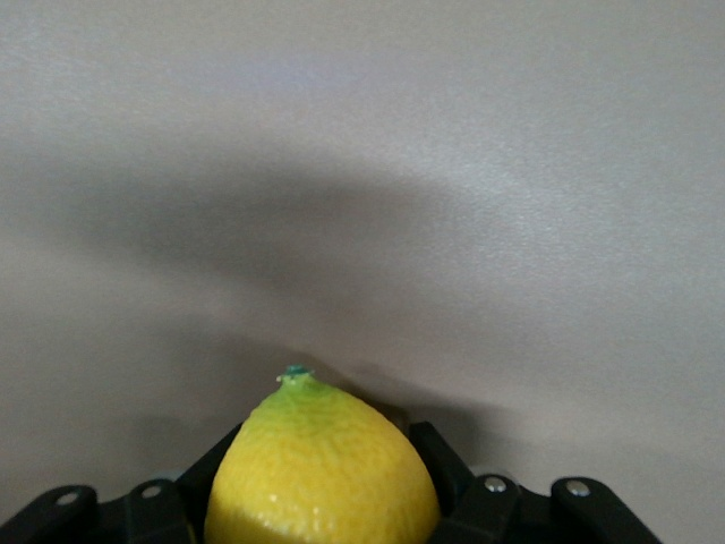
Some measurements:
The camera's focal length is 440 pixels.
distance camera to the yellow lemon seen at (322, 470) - 104 mm
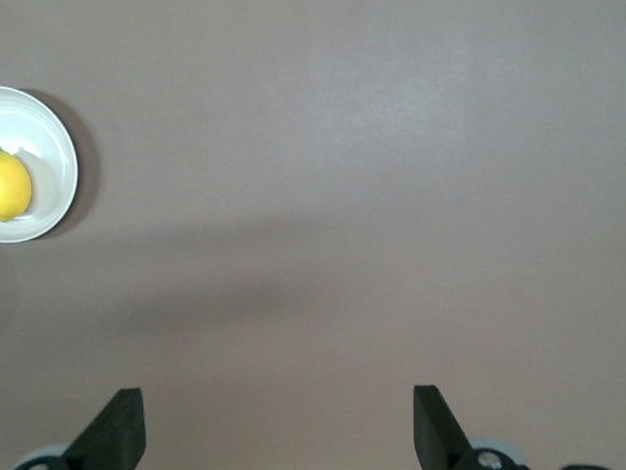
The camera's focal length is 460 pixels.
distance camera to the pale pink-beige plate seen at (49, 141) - 594 mm
